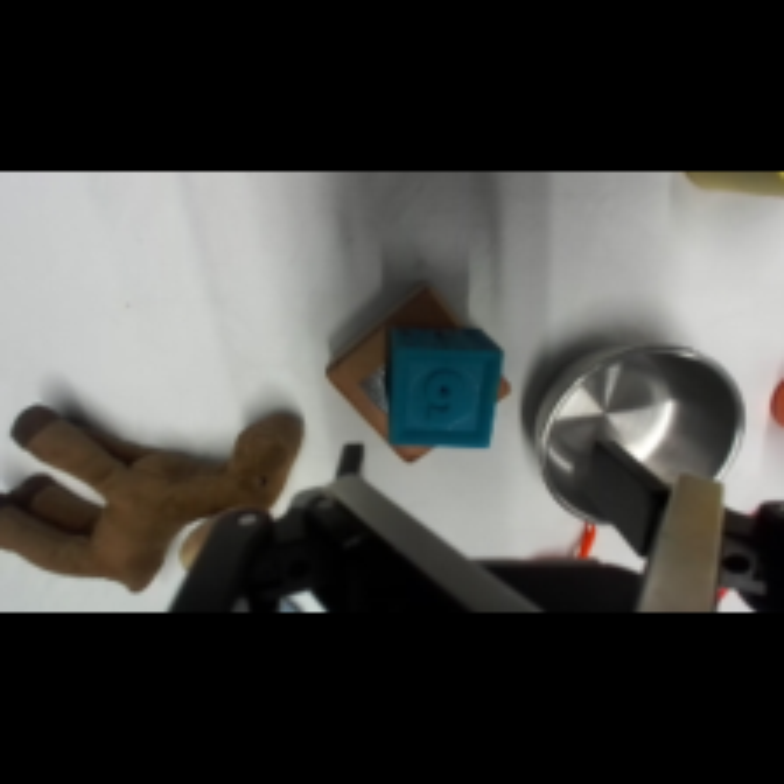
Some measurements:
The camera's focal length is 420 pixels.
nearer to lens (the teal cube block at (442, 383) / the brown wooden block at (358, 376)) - the teal cube block
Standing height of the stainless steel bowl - 49 mm
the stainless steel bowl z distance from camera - 307 mm
